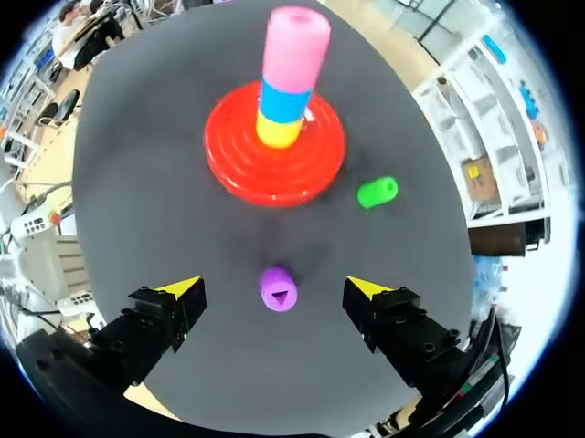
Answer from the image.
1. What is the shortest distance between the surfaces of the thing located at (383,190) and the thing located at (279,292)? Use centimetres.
12
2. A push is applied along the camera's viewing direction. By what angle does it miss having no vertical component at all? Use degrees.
79
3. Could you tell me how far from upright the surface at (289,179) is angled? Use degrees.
87
